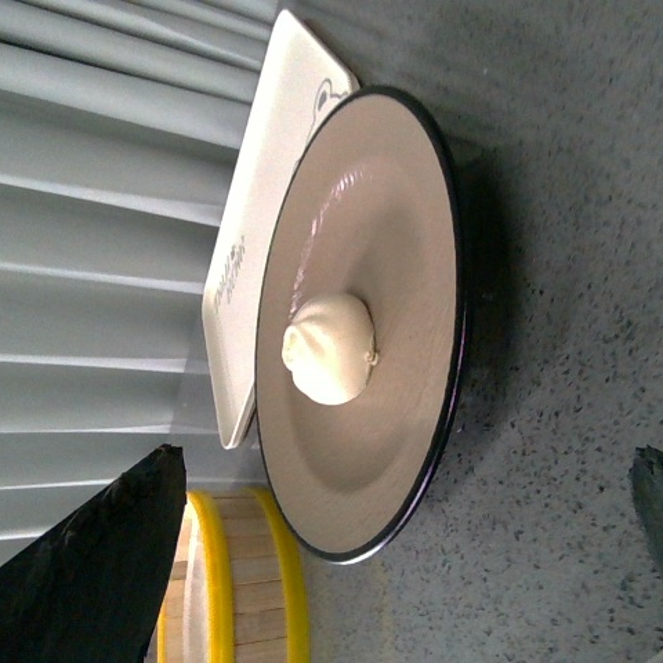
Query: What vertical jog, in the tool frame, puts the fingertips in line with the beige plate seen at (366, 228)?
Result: down by 2.6 centimetres
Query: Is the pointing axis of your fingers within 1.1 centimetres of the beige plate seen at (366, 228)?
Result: nope
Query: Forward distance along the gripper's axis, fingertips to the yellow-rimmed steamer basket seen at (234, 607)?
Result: approximately 14.6 centimetres
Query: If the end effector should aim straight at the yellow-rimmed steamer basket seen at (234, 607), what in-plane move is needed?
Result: left by 8.5 centimetres, down by 26.2 centimetres
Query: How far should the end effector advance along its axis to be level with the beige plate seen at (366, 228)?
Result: approximately 20.7 centimetres
